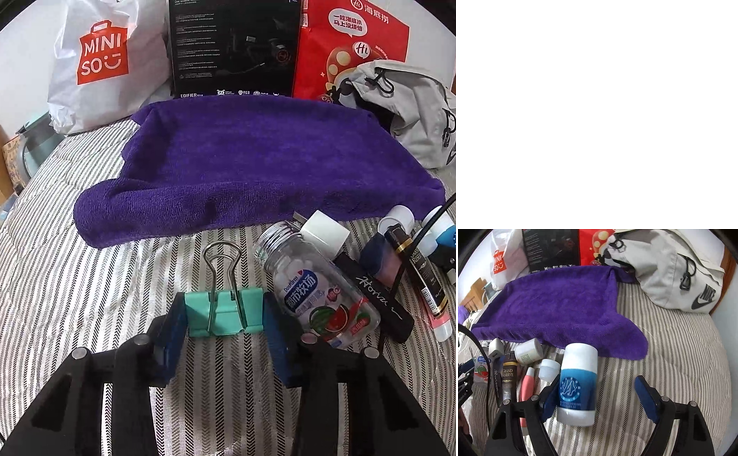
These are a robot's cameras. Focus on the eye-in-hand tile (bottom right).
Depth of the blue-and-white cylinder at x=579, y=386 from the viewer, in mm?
83 mm from the camera.
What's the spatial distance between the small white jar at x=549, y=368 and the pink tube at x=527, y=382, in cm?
Roughly 3.6 cm in a straight line.
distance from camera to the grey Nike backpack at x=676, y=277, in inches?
Roughly 4.7 in from the viewpoint.
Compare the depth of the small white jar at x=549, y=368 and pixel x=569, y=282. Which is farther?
Pixel x=569, y=282 is the more distant one.
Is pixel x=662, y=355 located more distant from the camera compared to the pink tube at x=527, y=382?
yes
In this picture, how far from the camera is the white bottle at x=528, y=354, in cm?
Its depth is about 10.6 cm.
